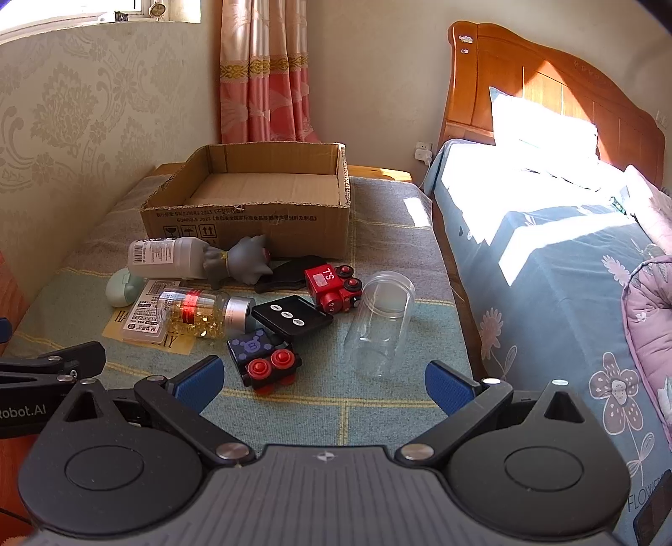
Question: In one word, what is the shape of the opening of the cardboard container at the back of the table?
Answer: Rectangular

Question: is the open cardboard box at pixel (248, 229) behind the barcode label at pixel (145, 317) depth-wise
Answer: yes

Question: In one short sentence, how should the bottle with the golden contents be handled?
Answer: It should be grasped gently around its body and kept steady, so that it neither rolls away nor spills.

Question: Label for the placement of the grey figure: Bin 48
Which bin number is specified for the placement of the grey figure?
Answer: Bin 48

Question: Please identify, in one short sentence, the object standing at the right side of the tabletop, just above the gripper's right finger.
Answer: It is an empty, clear, transparent jar.

